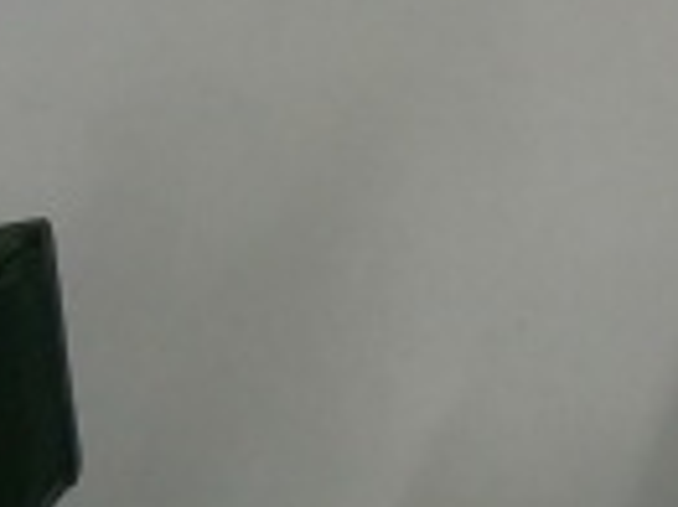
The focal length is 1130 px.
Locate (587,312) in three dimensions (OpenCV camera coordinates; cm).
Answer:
(3.8, 0.9, 16.6)

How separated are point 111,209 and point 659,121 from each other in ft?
0.291

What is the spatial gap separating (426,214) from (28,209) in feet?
0.193

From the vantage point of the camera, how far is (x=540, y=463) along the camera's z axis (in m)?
0.156

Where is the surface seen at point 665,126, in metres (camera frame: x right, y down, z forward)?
(0.054, -0.021, 0.182)

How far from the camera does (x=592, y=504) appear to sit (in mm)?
153

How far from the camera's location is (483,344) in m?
0.164

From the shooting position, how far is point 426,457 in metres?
0.157

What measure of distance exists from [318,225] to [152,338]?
0.097 feet

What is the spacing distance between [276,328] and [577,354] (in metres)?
0.044

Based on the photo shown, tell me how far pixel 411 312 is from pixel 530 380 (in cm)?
2.0

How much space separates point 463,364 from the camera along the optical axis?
163 mm

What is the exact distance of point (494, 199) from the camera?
0.176m

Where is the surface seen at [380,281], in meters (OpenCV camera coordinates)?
(0.007, 0.004, 0.169)

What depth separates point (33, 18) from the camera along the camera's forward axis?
0.192 meters

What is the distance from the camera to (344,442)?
158 millimetres

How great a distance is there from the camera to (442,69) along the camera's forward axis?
0.615 ft
